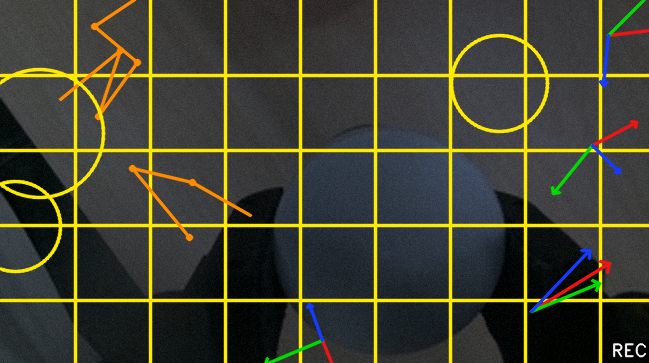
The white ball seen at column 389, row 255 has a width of 4.1 cm.
